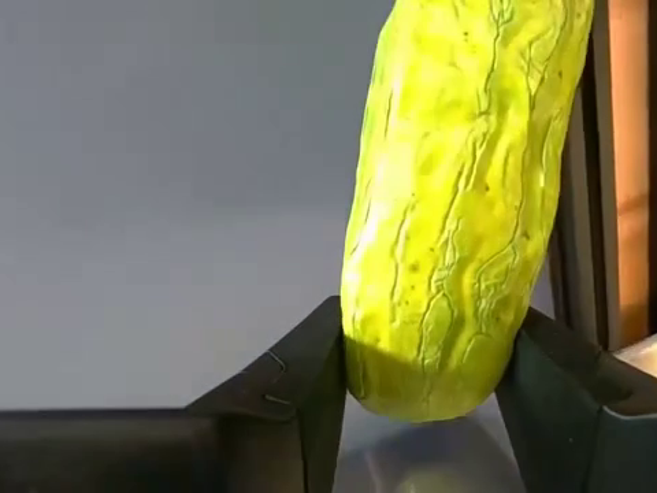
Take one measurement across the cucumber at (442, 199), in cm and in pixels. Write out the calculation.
Physical span ≈ 3.5 cm
Endpoints: (356, 184), (553, 220)
Span in the image = √((553 - 356)² + (220 - 184)²) = 200 px
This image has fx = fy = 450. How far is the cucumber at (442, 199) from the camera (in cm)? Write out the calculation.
Distance = focal length × physical span / span in the image = 450 × 3.5 / 200 = 7.9 cm
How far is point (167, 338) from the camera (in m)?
0.169
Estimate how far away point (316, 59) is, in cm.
15.0
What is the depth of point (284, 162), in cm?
15.8
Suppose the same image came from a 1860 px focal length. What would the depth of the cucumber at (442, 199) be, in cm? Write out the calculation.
Distance = focal length × physical span / span in the image = 1860 × 3.5 / 200 = 32.5 cm
